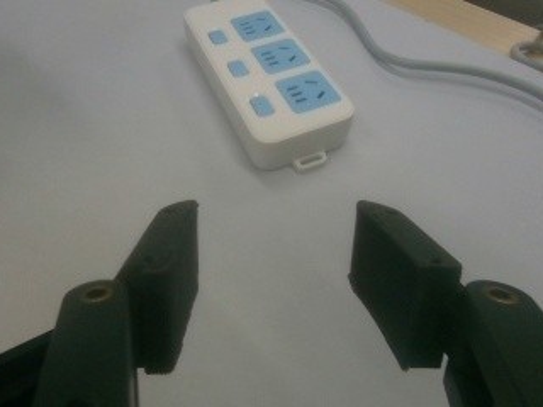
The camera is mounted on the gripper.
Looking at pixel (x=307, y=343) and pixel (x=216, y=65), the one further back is pixel (x=216, y=65).
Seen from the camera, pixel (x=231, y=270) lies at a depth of 20.9 cm.
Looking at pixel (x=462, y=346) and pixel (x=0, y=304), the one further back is pixel (x=0, y=304).
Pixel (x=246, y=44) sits 27.6 cm from the camera.
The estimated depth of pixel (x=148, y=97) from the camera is 28.4 cm.
